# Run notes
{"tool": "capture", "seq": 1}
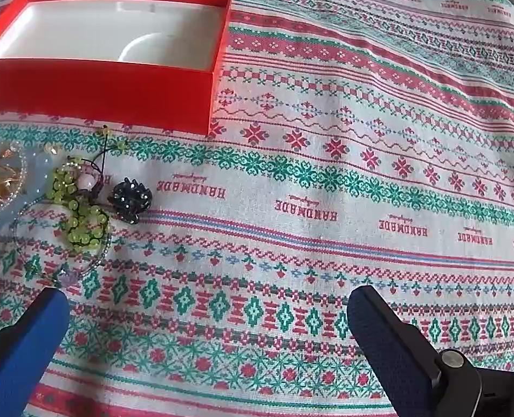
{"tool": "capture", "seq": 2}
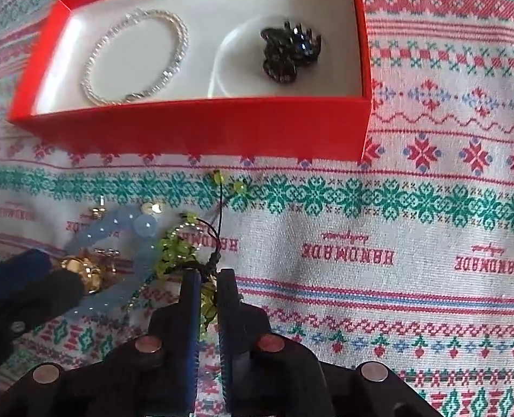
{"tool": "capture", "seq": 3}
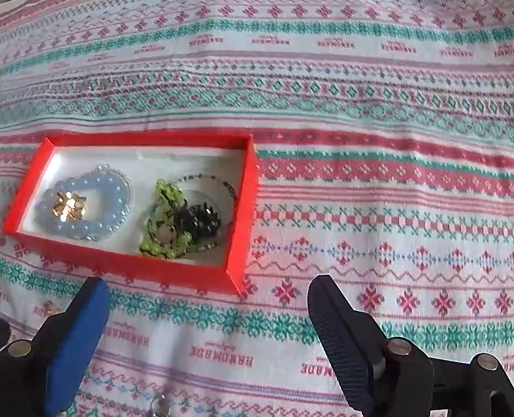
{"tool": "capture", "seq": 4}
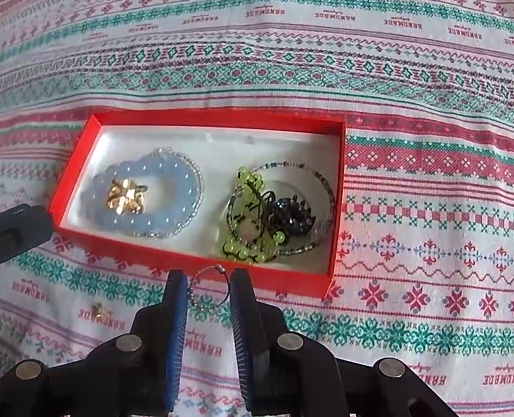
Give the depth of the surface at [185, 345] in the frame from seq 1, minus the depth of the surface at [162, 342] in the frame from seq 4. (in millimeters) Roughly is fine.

71mm

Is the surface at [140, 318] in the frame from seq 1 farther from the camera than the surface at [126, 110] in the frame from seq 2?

yes

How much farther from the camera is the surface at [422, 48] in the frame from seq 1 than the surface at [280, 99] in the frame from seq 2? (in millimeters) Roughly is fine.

209mm

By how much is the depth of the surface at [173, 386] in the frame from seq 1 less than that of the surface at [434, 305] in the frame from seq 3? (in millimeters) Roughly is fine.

61mm

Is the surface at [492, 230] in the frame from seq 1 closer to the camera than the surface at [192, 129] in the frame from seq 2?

no

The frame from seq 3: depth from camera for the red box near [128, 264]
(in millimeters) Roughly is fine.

199mm

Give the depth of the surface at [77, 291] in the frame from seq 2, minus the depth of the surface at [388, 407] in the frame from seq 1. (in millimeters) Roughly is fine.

-26mm

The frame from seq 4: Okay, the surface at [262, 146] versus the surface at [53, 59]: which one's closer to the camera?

the surface at [262, 146]

